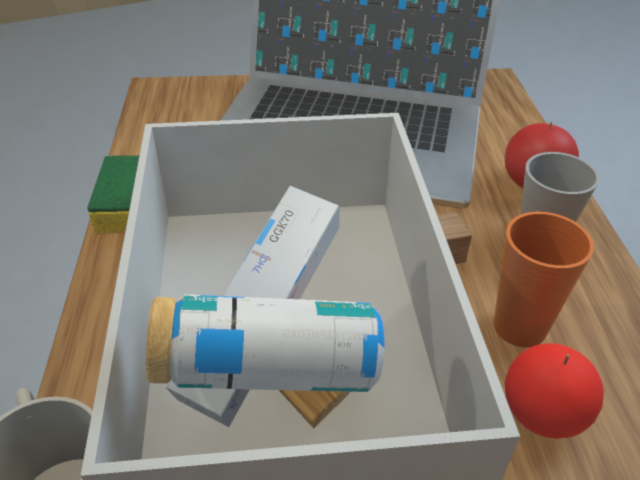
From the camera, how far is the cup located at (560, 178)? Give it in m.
0.696 meters

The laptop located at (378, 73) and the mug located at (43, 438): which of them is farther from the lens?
The laptop

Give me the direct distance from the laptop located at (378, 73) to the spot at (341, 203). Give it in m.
0.269 meters

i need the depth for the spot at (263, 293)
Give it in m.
0.495 meters

